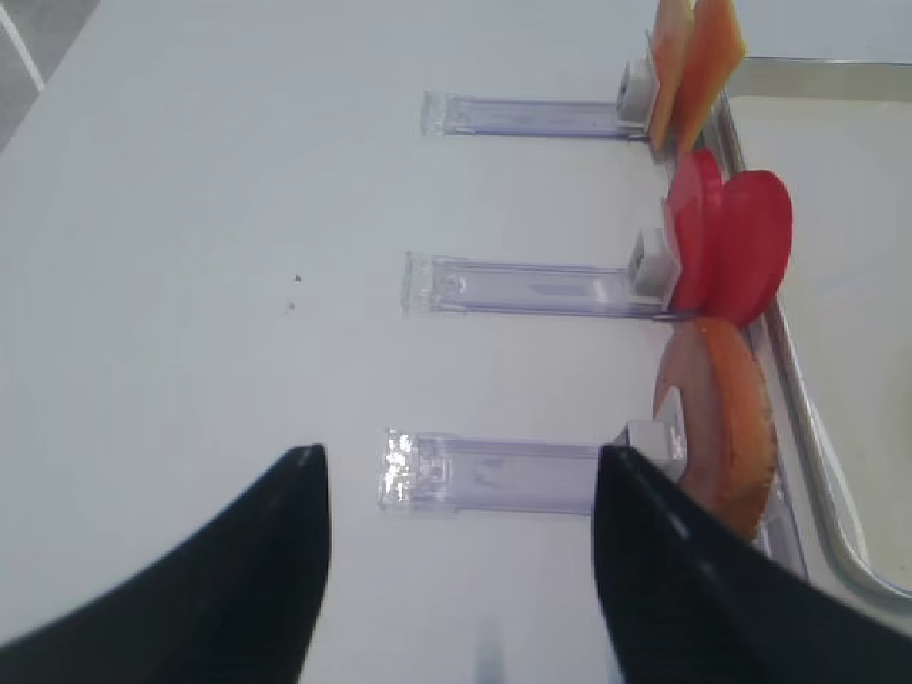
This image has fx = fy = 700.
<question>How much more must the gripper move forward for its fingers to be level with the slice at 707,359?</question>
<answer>The axial distance from the jaws to the slice at 707,359 is 0.133 m.</answer>
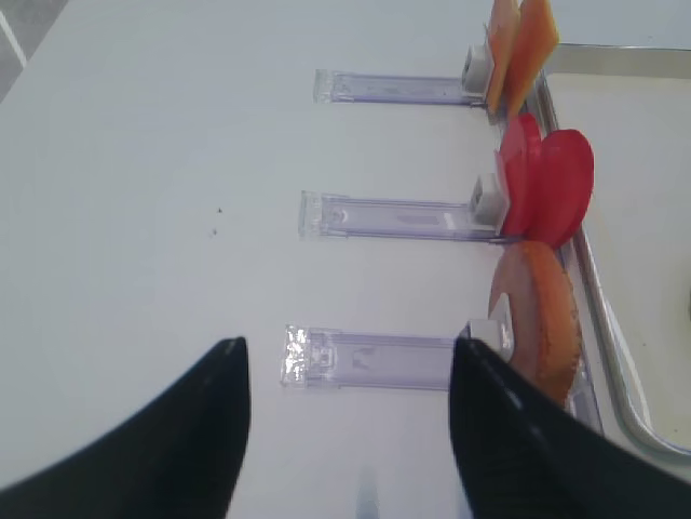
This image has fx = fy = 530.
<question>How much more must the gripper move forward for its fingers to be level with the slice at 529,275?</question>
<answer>The axial distance from the jaws to the slice at 529,275 is 0.132 m.</answer>
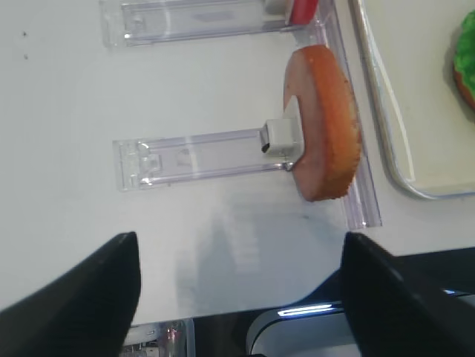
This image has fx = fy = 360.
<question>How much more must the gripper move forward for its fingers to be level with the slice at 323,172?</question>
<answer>The axial distance from the jaws to the slice at 323,172 is 0.074 m.</answer>
